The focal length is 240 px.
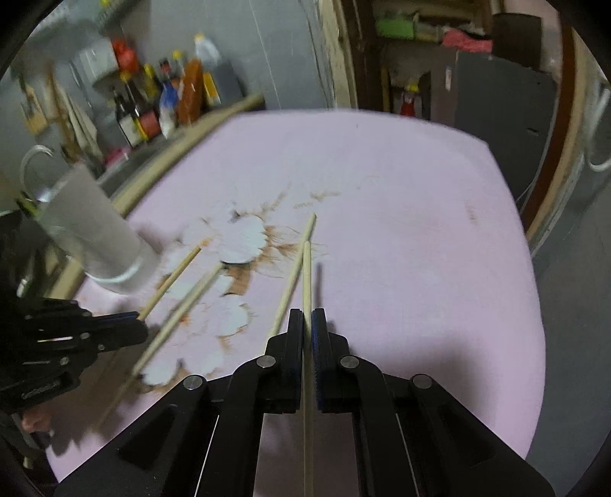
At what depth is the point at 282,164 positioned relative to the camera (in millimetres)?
253

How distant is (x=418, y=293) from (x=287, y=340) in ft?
0.297

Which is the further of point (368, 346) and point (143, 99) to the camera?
point (143, 99)

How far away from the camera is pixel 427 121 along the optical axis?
3.655ft

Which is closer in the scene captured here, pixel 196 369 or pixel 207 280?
pixel 196 369

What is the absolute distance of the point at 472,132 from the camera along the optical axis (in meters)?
0.652

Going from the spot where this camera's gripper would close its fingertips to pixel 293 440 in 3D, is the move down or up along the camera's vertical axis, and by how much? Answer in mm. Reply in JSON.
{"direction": "down", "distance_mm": 64}

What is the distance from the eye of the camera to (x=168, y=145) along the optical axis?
0.460 metres

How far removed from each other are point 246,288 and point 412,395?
0.434 feet

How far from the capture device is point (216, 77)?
45.1 cm

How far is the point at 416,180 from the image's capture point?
0.199m

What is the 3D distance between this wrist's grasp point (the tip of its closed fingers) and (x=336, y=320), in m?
0.021

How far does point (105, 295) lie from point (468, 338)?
33.4 centimetres

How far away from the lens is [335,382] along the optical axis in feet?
0.241

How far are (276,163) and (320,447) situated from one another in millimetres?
269

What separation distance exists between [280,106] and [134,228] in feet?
1.738

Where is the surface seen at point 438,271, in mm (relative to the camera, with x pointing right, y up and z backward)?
(91, -11, -140)

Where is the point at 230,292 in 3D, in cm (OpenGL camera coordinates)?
(-5.4, -2.7, -16.6)

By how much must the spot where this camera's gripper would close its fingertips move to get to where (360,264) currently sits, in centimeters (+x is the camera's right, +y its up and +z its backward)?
(3.8, 3.0, -3.0)

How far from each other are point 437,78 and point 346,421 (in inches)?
50.69

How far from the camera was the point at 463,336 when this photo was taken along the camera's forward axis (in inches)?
4.30

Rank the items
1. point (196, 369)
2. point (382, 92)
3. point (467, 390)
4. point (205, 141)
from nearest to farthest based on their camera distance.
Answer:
point (467, 390), point (196, 369), point (205, 141), point (382, 92)

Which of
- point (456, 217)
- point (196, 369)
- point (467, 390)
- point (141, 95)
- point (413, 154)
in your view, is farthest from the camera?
point (141, 95)

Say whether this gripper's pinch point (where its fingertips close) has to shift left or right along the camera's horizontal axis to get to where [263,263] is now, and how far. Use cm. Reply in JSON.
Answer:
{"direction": "left", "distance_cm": 3.1}

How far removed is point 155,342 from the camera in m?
0.145

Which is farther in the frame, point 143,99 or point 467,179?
point 143,99

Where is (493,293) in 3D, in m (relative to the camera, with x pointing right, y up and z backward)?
(0.128, -0.026, -0.118)
